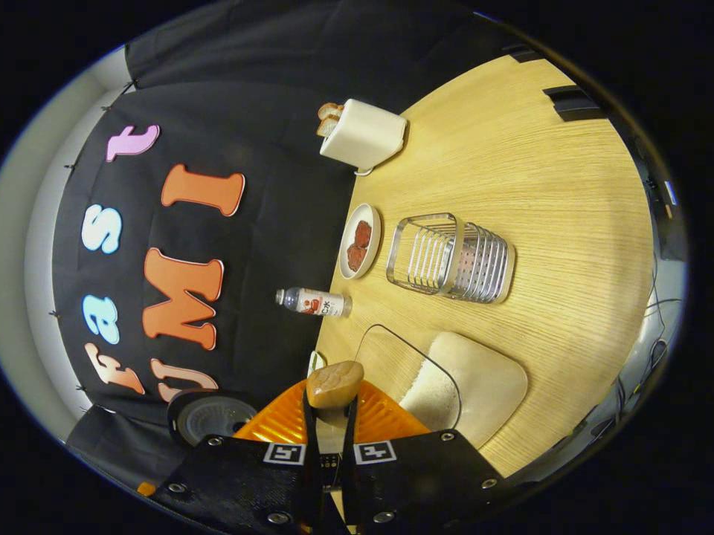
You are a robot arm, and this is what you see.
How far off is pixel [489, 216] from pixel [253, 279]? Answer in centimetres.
Roughly 69cm.

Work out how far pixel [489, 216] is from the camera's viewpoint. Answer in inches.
I'd say 10in.

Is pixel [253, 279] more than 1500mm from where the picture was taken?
no

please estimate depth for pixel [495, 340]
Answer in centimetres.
About 20cm.

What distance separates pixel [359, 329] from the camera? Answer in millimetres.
It's roughly 528mm from the lens.

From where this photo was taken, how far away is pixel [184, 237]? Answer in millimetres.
I'd say 610mm.

